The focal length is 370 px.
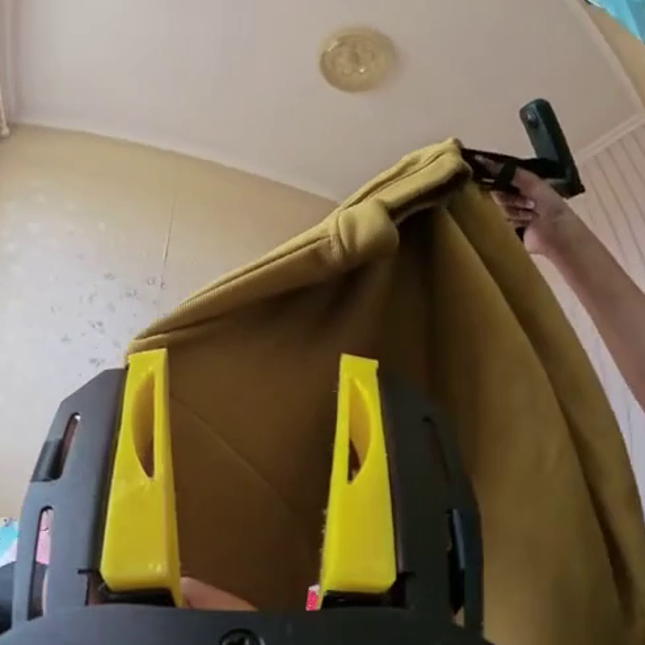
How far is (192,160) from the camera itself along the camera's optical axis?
261.4 centimetres

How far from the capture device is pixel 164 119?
229.2cm

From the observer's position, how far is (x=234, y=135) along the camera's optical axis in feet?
8.272

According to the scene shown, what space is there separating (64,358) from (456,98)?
3015 millimetres

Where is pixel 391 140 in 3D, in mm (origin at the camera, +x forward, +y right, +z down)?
(2669, 554, -1373)

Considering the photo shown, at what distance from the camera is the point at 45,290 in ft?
5.839

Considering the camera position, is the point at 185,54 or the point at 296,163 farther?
the point at 296,163

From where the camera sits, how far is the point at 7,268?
168.6 centimetres

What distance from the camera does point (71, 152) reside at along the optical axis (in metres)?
2.131

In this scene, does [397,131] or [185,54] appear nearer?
[185,54]

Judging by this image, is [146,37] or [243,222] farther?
[243,222]

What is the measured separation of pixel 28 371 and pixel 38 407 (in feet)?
0.693

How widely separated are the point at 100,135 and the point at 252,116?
3.798 ft

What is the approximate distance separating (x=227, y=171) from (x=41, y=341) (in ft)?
6.125

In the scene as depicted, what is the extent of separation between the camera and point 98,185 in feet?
7.094

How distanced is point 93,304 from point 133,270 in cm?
33.5

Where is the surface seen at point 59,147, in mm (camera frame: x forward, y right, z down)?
(2094, -1824, -1337)

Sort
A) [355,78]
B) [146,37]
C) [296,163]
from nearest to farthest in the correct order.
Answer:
[146,37] < [355,78] < [296,163]

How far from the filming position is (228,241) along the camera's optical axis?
2.529m

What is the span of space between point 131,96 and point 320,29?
1304 millimetres

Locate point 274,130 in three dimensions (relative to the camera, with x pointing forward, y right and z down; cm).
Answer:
(251.6, -30.3, -140.2)

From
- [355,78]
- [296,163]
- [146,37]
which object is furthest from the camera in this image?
[296,163]

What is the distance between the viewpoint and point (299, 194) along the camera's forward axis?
3037 millimetres
